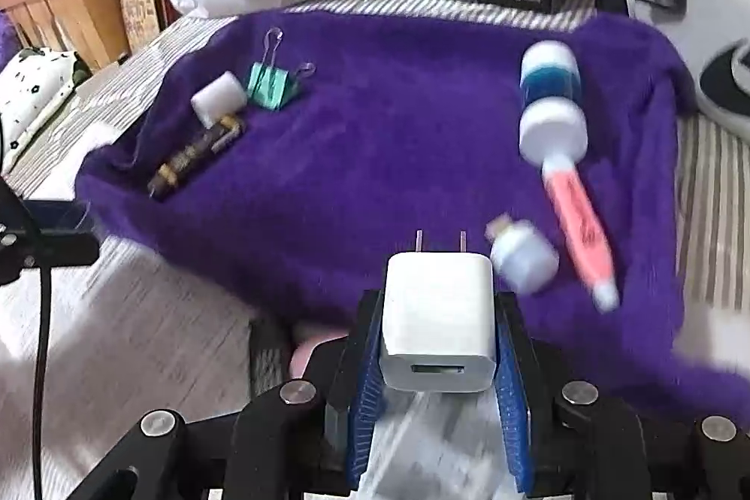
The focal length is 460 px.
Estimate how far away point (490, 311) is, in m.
0.105
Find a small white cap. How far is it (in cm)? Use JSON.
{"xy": [524, 253], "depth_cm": 18.5}
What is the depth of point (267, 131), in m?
0.291
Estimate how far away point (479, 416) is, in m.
0.165
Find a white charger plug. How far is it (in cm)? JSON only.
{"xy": [438, 322], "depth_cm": 10.2}
